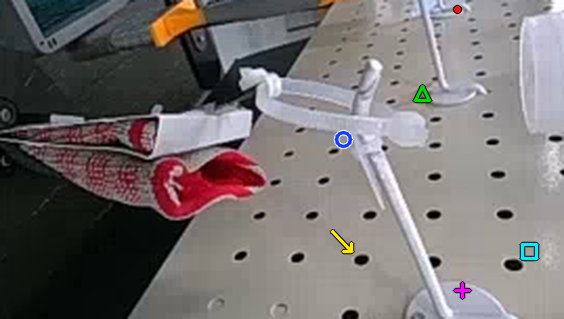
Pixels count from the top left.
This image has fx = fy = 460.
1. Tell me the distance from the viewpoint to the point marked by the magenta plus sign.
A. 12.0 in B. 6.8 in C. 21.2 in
B
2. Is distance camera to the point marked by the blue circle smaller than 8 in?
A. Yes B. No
B
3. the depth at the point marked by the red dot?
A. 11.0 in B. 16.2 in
B
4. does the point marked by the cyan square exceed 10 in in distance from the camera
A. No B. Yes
A
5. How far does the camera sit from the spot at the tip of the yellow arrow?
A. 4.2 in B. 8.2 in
B
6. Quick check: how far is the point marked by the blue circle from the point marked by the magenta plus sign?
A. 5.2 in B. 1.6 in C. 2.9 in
A
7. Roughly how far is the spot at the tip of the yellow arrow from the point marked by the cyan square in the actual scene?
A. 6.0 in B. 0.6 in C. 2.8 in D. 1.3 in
C
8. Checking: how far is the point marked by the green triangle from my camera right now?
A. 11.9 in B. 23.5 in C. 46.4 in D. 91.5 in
A
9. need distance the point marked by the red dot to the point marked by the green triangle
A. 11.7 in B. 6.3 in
B
